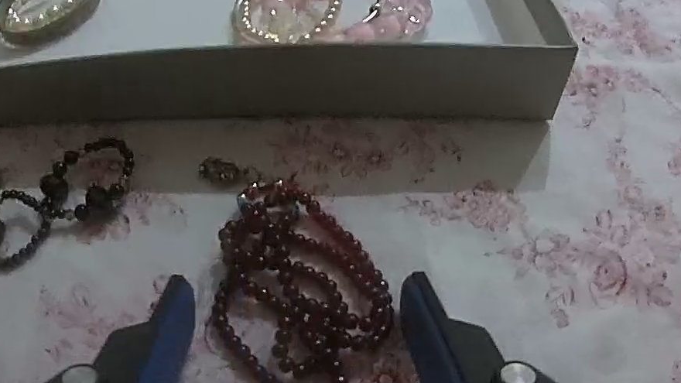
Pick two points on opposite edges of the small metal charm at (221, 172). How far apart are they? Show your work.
Actual size ~ 1.9 cm
Endpoints: (199, 165), (253, 182)
Size in the image = sqrt((253 - 199)**2 + (182 - 165)**2) = 57 px
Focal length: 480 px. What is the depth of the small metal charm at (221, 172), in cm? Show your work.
Depth = focal length * actual size / size in the image = 480 * 1.9 / 57 = 16.0 cm
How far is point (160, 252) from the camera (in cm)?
14.0
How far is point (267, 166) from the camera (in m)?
0.16
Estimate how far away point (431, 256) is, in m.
0.13
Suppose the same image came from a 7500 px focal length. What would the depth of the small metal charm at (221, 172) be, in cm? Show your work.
Depth = focal length * actual size / size in the image = 7500 * 1.9 / 57 = 250.0 cm
